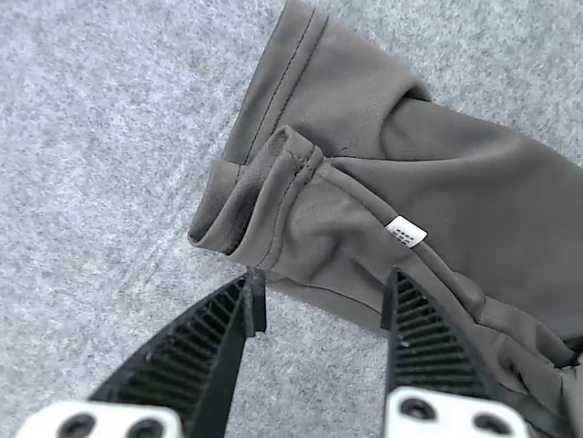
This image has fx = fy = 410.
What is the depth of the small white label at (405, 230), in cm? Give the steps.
Physical size ≈ 1.7 cm
Edges: (392, 219), (420, 242)
Size in the image = √((420 − 392)² + (242 − 219)²) = 36 px
Depth = focal length × physical size ÷ size in the image = 410 × 1.7 ÷ 36 = 19.4 cm
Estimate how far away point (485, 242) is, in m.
0.194
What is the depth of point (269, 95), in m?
0.189
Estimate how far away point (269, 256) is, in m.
0.182
